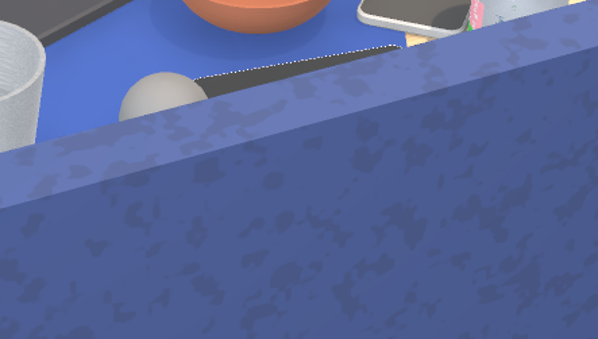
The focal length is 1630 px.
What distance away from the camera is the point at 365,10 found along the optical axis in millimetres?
1103

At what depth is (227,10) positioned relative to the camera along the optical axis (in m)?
1.047

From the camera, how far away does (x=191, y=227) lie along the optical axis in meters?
0.401

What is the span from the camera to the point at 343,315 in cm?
44.8

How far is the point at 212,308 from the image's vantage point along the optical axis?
422mm

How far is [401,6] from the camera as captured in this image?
1.109 meters

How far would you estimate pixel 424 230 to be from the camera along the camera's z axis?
1.453 ft
